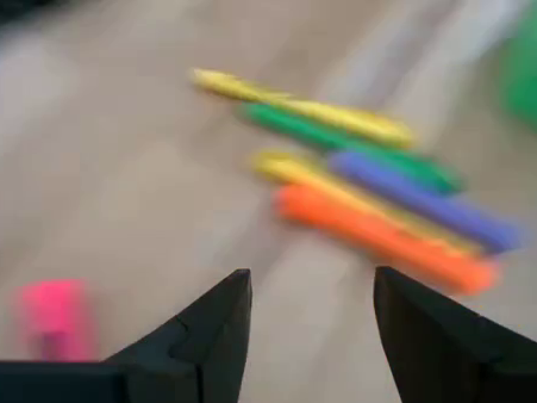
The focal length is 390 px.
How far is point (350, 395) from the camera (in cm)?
18.0
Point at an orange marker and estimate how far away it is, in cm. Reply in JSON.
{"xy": [462, 272], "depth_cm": 20.8}
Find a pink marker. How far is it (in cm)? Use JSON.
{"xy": [54, 303], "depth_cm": 15.5}
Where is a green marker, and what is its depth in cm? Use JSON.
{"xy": [313, 132], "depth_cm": 22.4}
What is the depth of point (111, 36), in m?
0.22
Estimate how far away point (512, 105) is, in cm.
28.2
